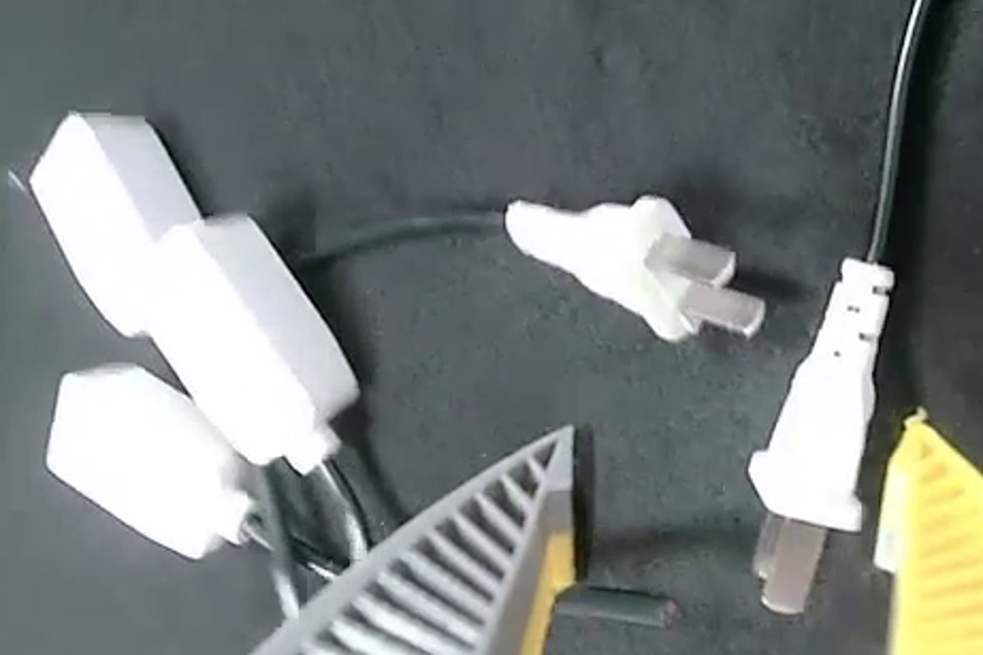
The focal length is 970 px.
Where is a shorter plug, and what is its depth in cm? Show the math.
Pixel: (807, 474)
Opposite edges: (801, 522), (831, 293)
Span in the image = √((831 − 801)² + (522 − 293)²) = 231 px
Real span ≈ 3.3 cm
Depth = focal length × real span / span in the image = 970 × 3.3 / 231 = 13.9 cm
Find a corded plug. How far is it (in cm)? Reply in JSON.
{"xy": [133, 446], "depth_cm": 21.5}
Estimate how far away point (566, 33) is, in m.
0.162
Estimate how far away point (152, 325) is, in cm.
20.4
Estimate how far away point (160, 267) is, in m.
0.200
